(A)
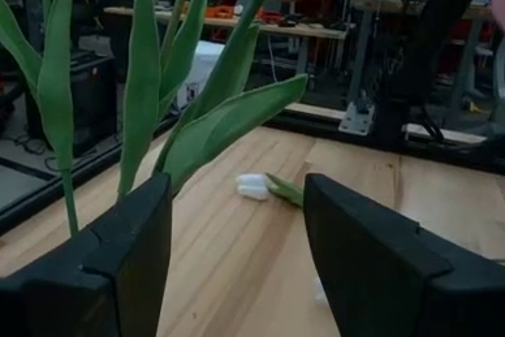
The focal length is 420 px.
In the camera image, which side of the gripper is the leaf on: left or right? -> left
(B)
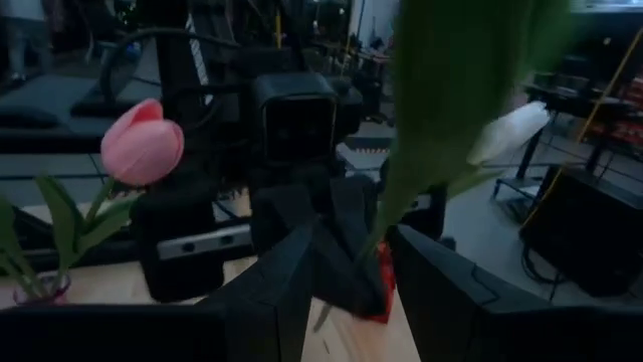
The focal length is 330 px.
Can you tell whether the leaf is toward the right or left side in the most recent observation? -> left
